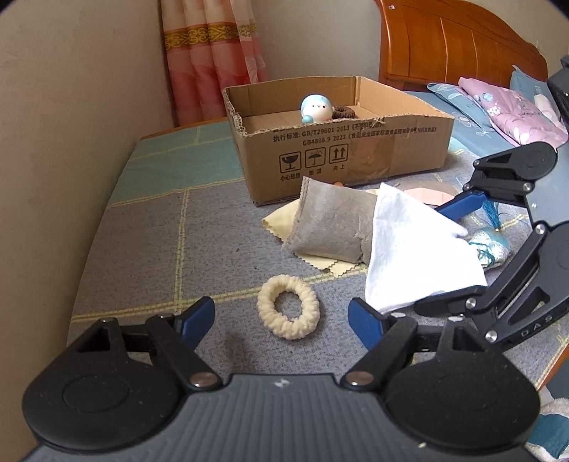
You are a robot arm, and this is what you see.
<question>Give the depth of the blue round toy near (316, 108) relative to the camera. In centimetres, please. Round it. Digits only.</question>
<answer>33</answer>
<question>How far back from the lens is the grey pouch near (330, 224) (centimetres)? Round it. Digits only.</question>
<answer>20</answer>
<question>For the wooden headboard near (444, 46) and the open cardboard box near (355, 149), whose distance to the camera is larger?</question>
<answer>wooden headboard</answer>
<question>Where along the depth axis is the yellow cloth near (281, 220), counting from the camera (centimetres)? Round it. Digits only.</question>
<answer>21</answer>
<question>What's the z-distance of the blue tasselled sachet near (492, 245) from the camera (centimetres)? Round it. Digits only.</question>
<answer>17</answer>
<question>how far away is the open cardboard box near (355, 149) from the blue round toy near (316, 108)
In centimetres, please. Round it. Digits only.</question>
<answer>13</answer>
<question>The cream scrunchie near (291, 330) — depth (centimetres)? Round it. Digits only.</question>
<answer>16</answer>
